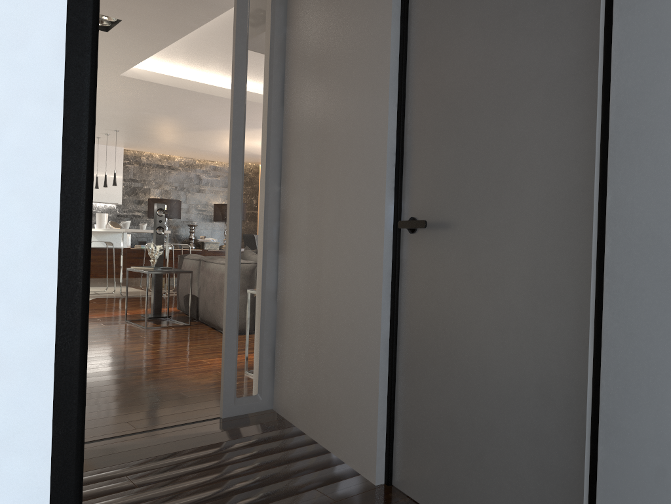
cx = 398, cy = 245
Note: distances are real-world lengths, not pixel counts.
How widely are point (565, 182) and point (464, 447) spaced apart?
2.88 ft

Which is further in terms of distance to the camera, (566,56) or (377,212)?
(377,212)

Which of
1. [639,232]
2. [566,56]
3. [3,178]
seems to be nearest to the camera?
[3,178]

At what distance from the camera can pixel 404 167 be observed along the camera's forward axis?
2.13 metres

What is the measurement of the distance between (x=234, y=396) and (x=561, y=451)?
1930mm

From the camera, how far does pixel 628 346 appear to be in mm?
1046

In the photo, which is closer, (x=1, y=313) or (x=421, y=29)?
(x=1, y=313)

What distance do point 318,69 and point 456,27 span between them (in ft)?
3.20

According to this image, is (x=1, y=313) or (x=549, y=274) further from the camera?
(x=549, y=274)

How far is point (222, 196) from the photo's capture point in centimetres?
1217

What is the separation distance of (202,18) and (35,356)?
4347 mm

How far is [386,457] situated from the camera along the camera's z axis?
7.04 feet

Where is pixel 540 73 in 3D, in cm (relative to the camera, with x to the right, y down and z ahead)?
(39, -47, 157)

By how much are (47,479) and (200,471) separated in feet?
6.47

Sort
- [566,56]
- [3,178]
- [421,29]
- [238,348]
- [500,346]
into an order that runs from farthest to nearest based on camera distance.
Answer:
[238,348] → [421,29] → [500,346] → [566,56] → [3,178]

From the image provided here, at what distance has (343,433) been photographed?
2361 mm

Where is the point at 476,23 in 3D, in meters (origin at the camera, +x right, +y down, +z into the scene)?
(0.24, -0.70, 1.81)

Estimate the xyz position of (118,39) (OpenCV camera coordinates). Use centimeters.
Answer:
(-230, -170, 472)

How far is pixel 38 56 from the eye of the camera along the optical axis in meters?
0.42

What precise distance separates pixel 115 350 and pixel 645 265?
14.6 feet

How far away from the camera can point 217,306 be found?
5.43m

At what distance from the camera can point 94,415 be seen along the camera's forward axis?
2.84 meters

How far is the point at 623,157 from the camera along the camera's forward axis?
1.07 m
